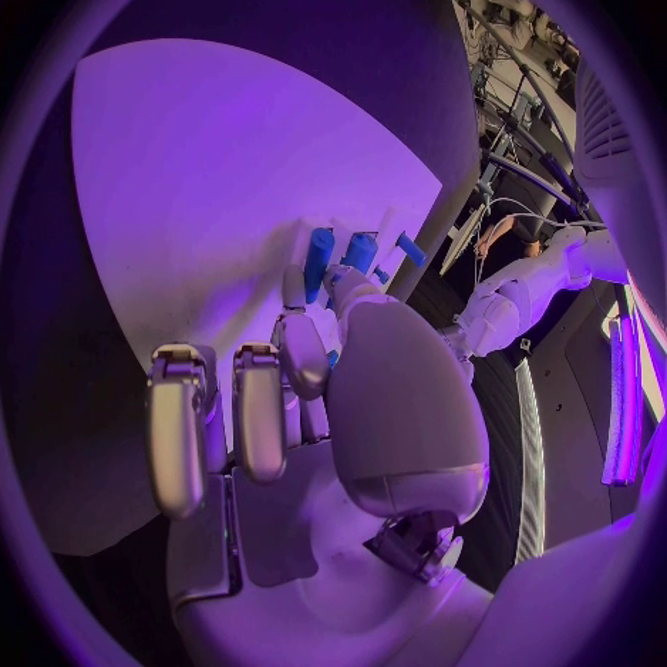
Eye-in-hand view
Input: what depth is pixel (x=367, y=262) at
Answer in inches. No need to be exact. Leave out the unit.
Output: 6
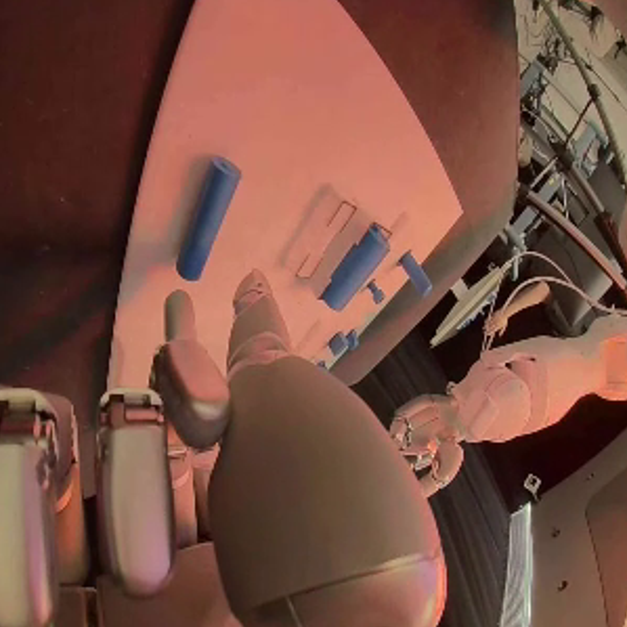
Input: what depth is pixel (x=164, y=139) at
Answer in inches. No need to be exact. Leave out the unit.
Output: 4
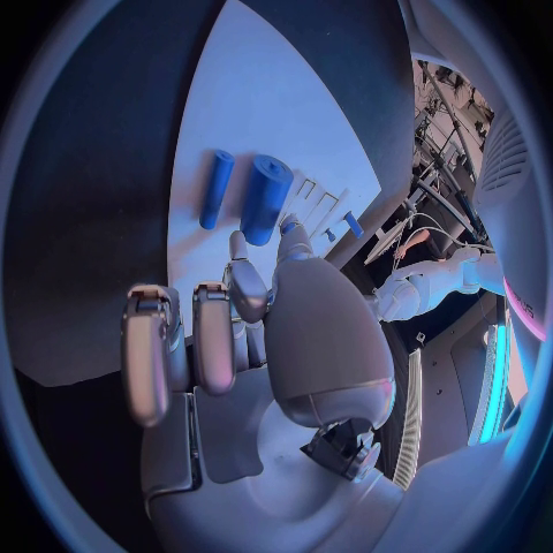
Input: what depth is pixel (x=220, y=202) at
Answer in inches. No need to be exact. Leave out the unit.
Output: 4
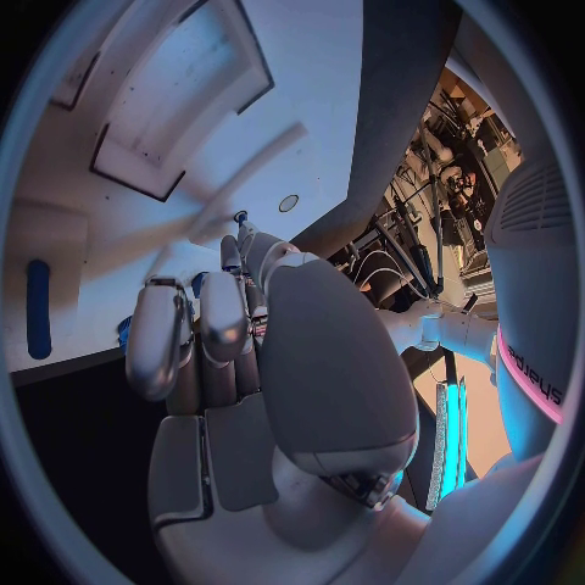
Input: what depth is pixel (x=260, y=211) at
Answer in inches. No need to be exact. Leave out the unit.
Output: 6
